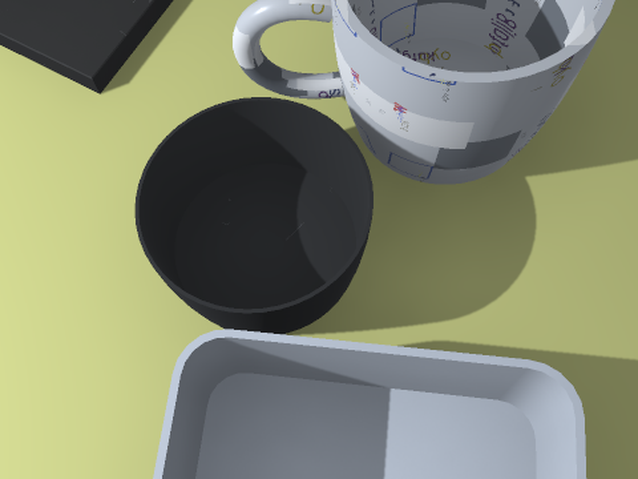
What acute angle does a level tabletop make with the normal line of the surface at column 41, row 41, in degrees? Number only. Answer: 90
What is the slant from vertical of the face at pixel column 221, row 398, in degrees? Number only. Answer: 90
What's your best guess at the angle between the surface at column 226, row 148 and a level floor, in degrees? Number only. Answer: 83
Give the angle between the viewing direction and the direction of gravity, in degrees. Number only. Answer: 23
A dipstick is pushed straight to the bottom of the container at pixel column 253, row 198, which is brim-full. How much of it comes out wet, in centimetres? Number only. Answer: 3.9
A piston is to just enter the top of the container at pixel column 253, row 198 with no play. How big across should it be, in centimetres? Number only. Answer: 7.8
